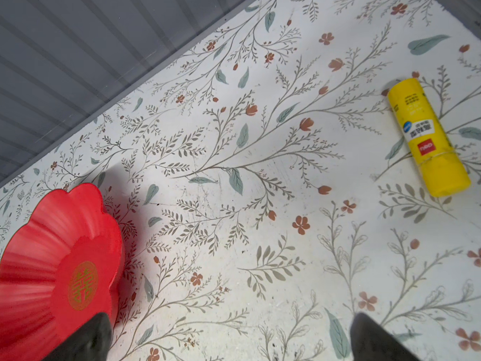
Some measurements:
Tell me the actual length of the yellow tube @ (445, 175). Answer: It's 9.7 cm long.
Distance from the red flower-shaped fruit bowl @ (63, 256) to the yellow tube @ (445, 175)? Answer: That's roughly 47.4 cm.
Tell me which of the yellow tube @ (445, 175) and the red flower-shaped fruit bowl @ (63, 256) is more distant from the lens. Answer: The red flower-shaped fruit bowl.
